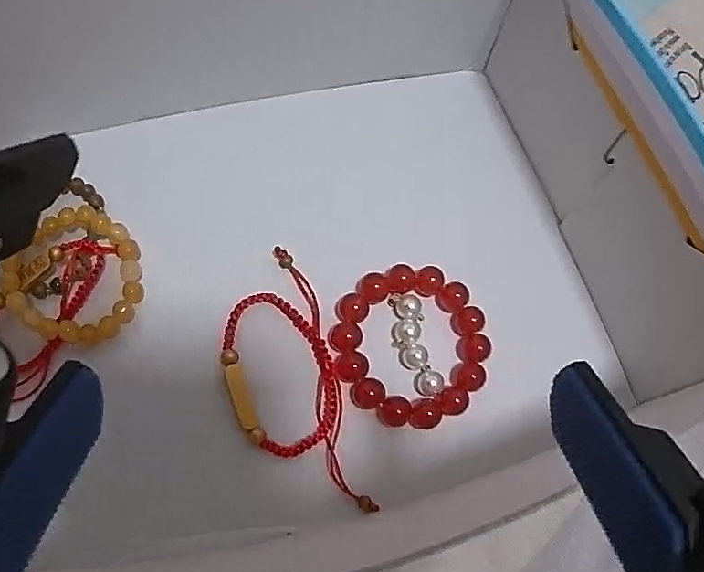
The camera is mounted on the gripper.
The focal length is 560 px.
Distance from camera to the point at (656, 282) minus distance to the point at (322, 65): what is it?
-6.2 centimeters
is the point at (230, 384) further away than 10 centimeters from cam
Yep
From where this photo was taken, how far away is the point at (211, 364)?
24.6 centimeters
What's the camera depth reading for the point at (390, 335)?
26.0 centimeters
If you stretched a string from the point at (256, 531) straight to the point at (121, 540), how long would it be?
5.9 centimeters
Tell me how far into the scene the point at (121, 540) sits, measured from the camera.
21.2 centimeters
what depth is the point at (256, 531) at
22.2 centimeters
